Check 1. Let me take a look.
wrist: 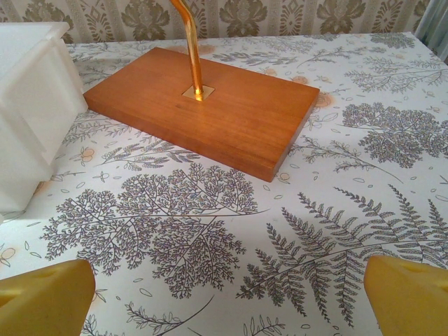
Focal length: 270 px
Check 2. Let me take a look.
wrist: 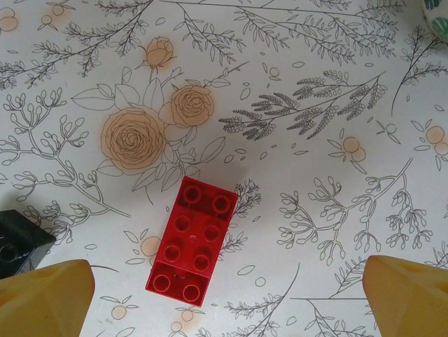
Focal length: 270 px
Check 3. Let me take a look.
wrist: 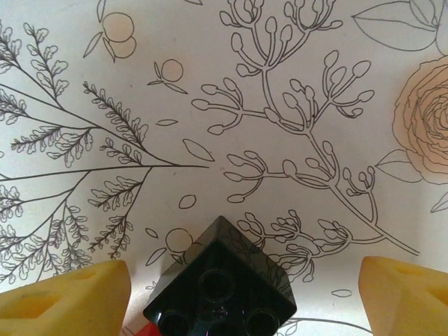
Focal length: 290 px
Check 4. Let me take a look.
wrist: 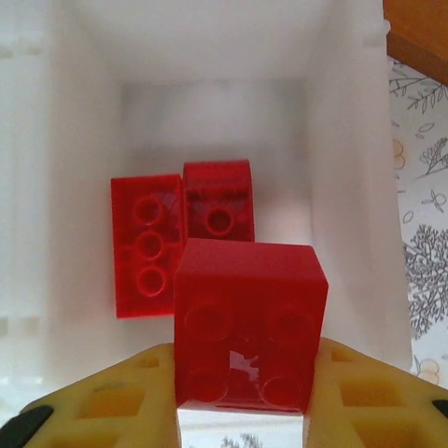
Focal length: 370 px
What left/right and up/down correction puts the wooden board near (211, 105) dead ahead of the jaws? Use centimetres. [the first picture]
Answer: left by 1.4, then up by 1.6
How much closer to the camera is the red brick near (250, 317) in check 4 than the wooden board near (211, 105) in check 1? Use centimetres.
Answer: 18.2
